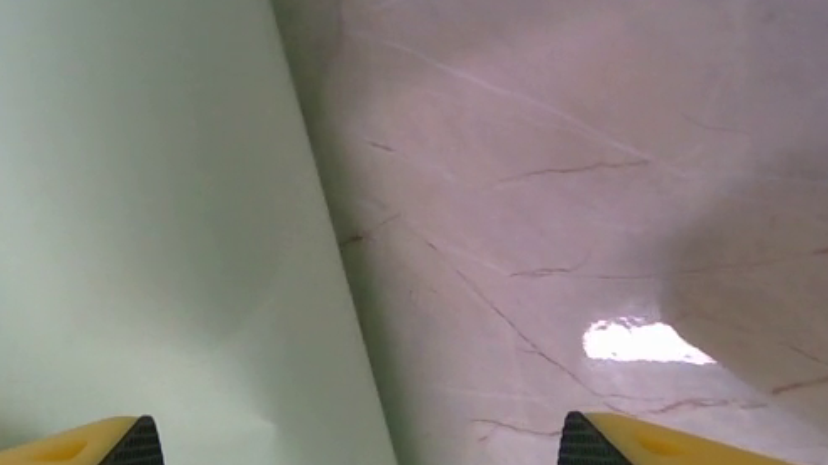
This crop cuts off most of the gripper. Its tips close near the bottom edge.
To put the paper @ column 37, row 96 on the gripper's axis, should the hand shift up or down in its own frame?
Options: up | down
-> up
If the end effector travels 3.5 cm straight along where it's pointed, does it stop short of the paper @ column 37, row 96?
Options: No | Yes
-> No
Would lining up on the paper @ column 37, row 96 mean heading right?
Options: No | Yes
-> No
